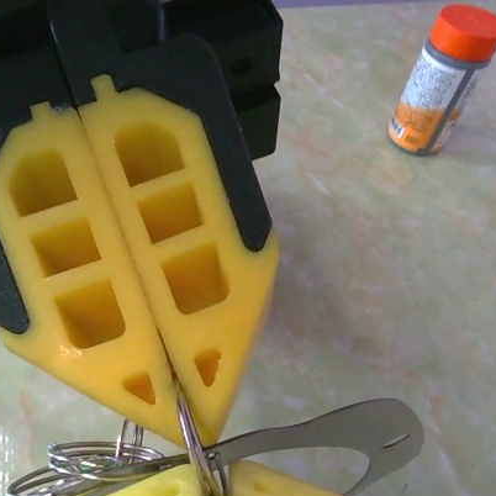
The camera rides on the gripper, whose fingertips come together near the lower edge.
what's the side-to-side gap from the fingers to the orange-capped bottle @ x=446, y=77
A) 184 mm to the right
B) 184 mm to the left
A
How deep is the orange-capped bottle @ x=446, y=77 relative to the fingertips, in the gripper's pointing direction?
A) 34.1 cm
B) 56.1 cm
A
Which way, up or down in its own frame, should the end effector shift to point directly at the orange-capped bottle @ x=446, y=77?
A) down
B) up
B
